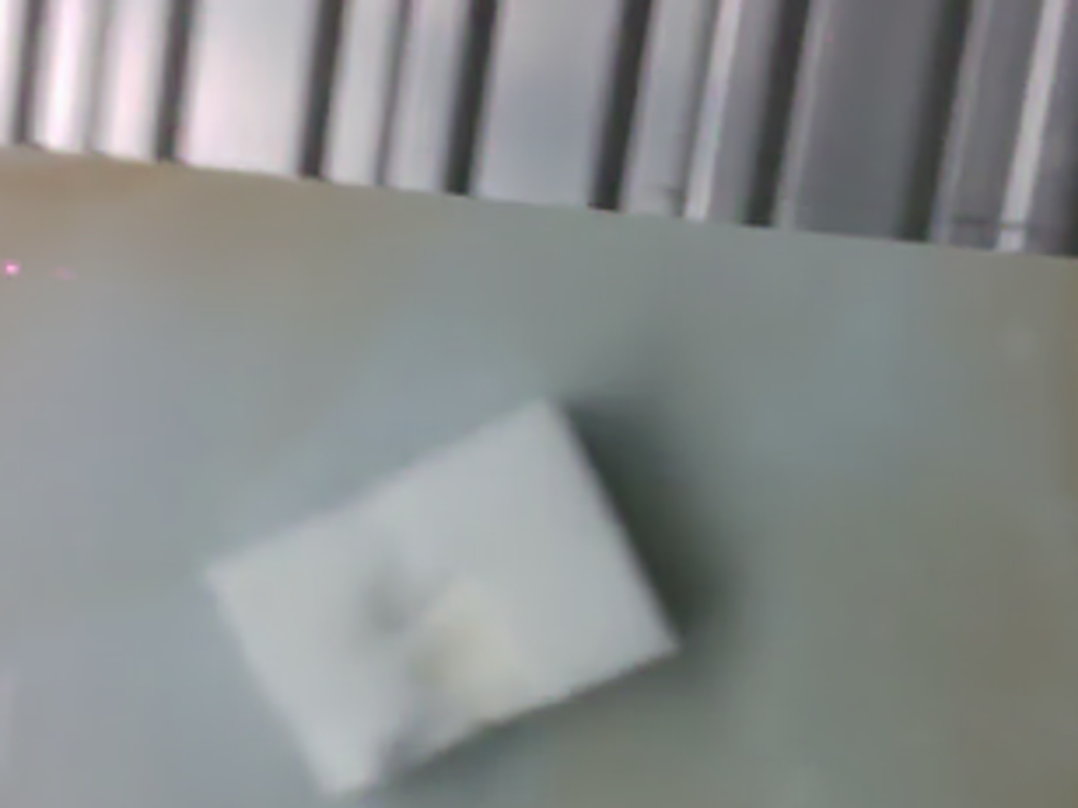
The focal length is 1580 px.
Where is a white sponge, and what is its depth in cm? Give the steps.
Pixel: (449, 603)
Opposite edges: (266, 692), (615, 521)
Apparent span = √((615 − 266)² + (692 − 521)²) = 389 px
Physical span ≈ 10.0 cm
Distance from the camera = focal length × physical span ÷ apparent span = 1580 × 10.0 ÷ 389 = 40.6 cm
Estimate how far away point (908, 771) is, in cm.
41.3
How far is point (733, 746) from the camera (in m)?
0.418
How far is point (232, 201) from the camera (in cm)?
42.2
